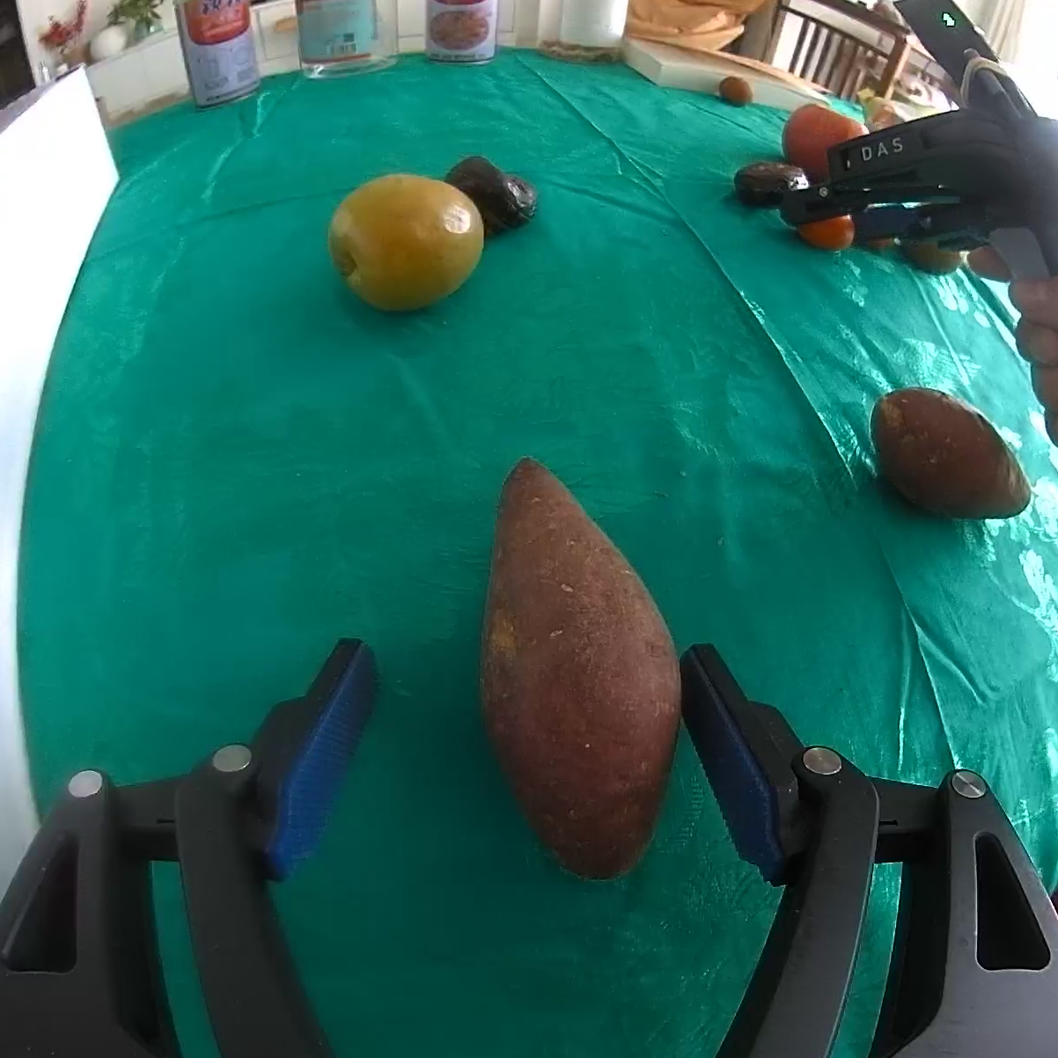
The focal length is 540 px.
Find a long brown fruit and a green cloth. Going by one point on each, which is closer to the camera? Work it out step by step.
Long brown fruit: pixel (575, 676), depth ≈ 8.9 cm
Green cloth: pixel (249, 473), depth ≈ 14.3 cm
Depths: 8.9 < 14.3
Closer: long brown fruit
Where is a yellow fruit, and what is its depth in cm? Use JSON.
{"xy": [407, 240], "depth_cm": 15.0}
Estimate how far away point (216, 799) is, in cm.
6.1
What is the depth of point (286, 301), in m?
0.180
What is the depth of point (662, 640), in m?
0.099
